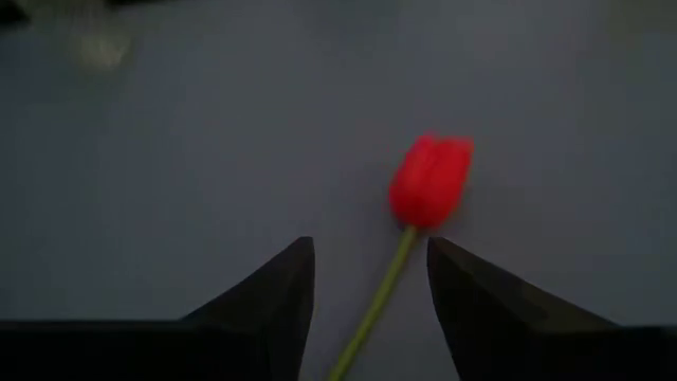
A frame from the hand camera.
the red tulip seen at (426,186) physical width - 29 mm
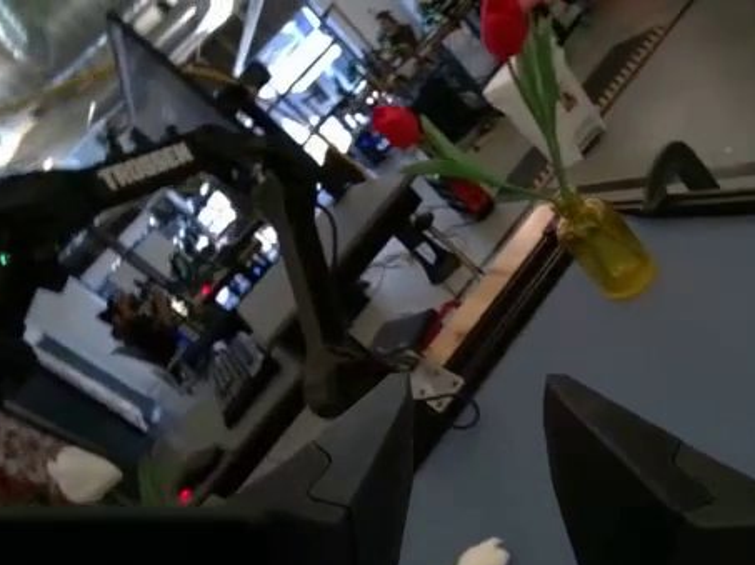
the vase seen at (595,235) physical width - 63 mm
